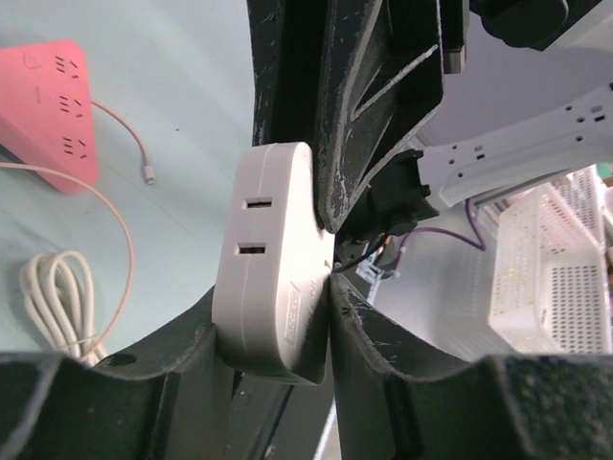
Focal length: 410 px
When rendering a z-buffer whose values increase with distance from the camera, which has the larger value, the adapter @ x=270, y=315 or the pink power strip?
the pink power strip
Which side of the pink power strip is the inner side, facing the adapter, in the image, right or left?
right
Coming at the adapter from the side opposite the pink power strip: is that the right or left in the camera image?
right
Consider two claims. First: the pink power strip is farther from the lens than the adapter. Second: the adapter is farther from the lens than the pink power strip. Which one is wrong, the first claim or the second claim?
the second claim
